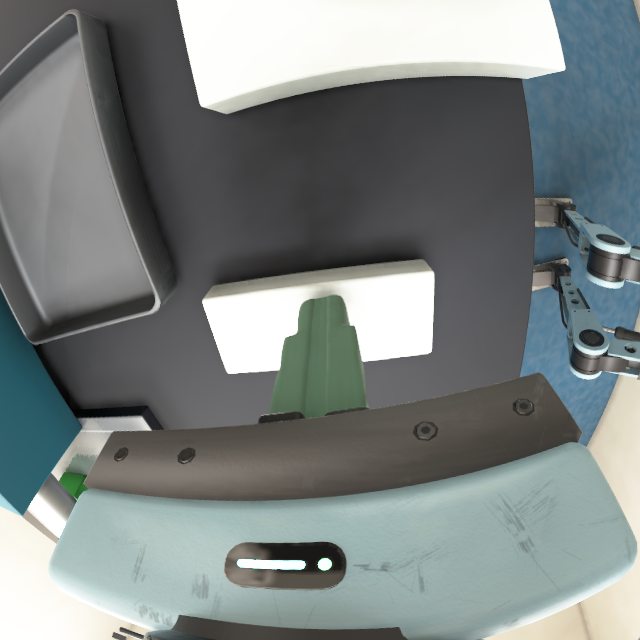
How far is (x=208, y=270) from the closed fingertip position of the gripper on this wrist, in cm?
7.4

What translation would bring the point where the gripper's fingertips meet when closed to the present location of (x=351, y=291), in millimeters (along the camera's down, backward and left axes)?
(-12, -5, -13)

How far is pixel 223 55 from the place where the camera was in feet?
0.300

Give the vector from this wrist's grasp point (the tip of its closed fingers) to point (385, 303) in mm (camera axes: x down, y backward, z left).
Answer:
(-6, -7, -30)

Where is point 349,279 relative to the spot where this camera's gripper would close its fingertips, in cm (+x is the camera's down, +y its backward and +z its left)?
(-1.7, -0.3, -1.2)

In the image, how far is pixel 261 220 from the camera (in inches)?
6.31

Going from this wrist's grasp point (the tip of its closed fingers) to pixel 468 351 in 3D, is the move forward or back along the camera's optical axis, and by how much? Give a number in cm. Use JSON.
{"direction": "forward", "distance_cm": 4.5}

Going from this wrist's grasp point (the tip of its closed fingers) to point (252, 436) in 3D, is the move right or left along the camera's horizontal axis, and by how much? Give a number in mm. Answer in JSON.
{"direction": "left", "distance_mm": 17}

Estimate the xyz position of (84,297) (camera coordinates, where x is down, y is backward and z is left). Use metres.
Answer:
(-0.015, -0.181, 0.161)

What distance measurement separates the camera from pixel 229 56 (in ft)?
0.301

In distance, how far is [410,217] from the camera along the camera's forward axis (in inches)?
6.19

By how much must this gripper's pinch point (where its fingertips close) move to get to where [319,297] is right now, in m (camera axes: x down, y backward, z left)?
(-0.009, -0.007, 0.003)

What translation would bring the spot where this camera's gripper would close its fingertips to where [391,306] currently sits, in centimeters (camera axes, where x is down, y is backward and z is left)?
(-0.5, -0.8, -3.3)

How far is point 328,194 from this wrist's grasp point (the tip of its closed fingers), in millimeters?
60

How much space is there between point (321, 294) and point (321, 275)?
1.2 cm

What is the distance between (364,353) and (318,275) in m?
0.049

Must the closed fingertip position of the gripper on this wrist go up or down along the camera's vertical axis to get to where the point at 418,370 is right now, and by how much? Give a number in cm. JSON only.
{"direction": "down", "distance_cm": 3.5}

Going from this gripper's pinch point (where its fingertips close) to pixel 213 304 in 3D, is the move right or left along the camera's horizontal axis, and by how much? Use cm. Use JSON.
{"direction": "left", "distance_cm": 5.8}

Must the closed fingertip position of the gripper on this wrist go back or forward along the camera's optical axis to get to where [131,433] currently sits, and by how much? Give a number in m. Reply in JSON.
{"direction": "back", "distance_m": 0.081}

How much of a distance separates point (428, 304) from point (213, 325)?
114 millimetres
